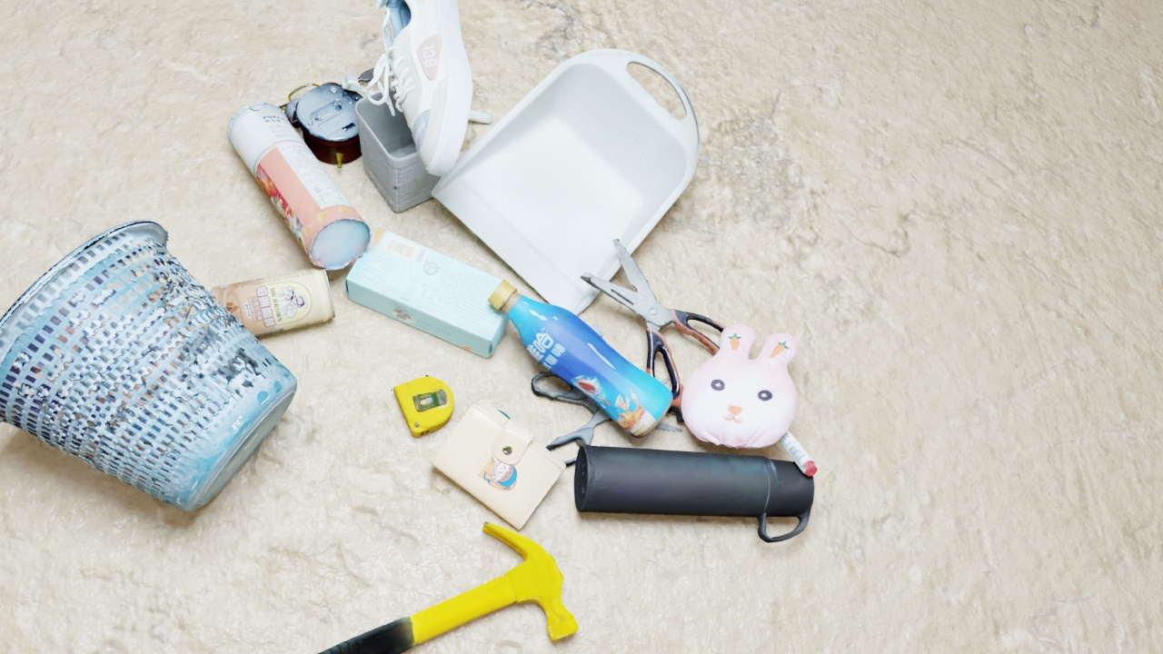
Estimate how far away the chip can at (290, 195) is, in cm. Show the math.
Edges: (239, 109), (352, 262)
Actual size across the view ≈ 20.5 cm
Apparent size = √((352 - 239)² + (262 - 109)²) = 190 px
Focal length ≈ 830 px
Depth = focal length · actual size / apparent size = 830 · 20.5 / 190 = 89.6 cm
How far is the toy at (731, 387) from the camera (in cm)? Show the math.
Edges: (738, 324), (738, 448)
Actual size across the view ≈ 13.5 cm
Apparent size = 448 - 324 = 124 px
Depth = focal length · actual size / apparent size = 830 · 13.5 / 124 = 90.4 cm
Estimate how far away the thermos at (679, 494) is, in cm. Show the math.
Edges: (576, 469), (812, 507)
Actual size across the view ≈ 24.6 cm
Apparent size = √((812 - 576)² + (507 - 469)²) = 239 px
Depth = focal length · actual size / apparent size = 830 · 24.6 / 239 = 85.4 cm
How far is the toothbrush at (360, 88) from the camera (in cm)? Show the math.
Edges: (342, 81), (492, 122)
Actual size across the view ≈ 18.8 cm
Apparent size = √((492 - 342)² + (122 - 81)²) = 156 px
Depth = focal length · actual size / apparent size = 830 · 18.8 / 156 = 100.0 cm
